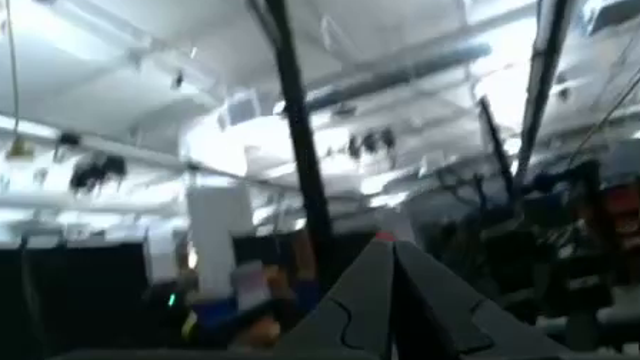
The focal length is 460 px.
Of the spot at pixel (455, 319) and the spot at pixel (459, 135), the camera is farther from the spot at pixel (459, 135).
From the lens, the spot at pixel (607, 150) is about 3.76 m away.
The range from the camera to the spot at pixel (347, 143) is 4.01 m.
